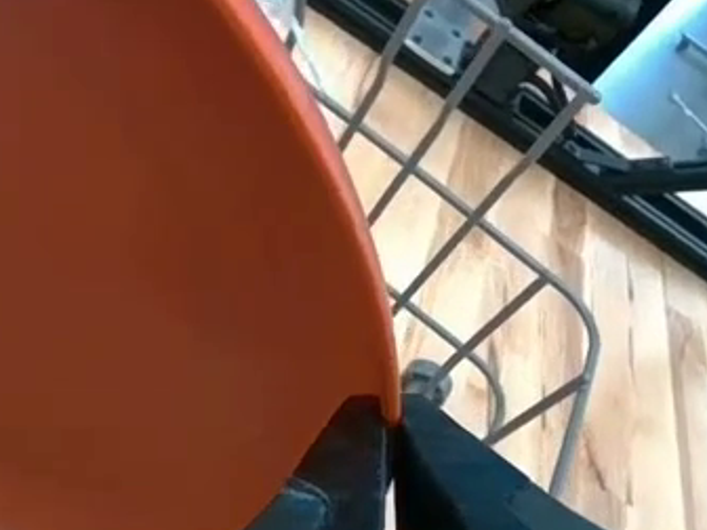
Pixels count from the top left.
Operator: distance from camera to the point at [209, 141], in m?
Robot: 0.104
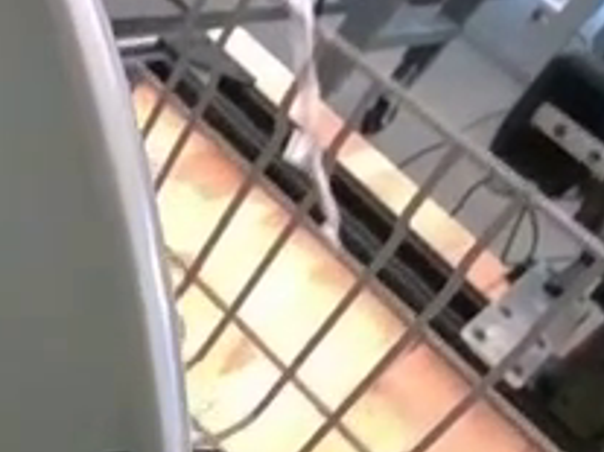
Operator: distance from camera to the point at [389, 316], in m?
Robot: 0.656
